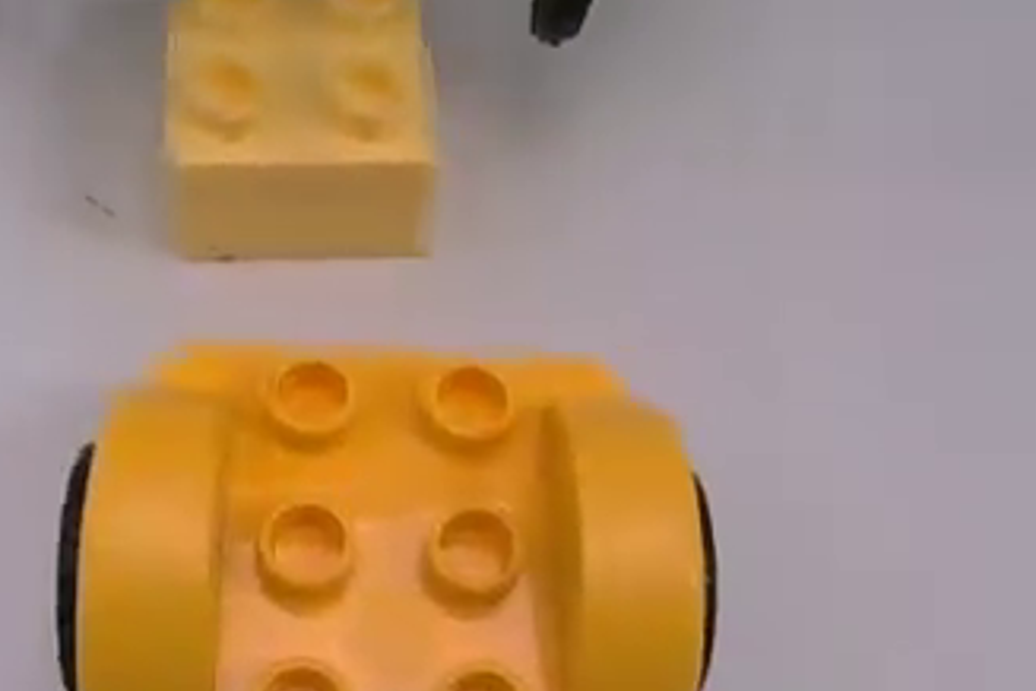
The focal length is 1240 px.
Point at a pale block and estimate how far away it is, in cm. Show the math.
Pixel: (302, 122)
Edge pixels: (166, 103), (432, 103)
Size in the image = 432 - 166 = 266 px
Actual size: about 3.2 cm
Depth = focal length * actual size / size in the image = 1240 * 3.2 / 266 = 14.9 cm
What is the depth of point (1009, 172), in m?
0.178
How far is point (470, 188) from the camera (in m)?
0.169
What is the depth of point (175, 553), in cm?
10.6
